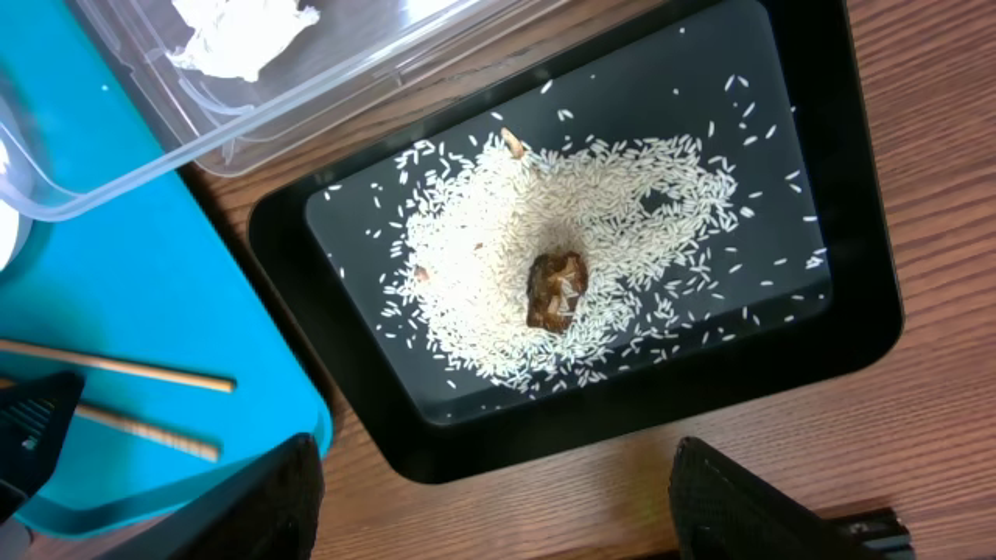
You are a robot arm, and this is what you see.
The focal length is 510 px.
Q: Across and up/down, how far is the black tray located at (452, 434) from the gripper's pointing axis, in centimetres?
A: left 2.8 and down 15.4
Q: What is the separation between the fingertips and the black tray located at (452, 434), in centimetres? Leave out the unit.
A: 23.9
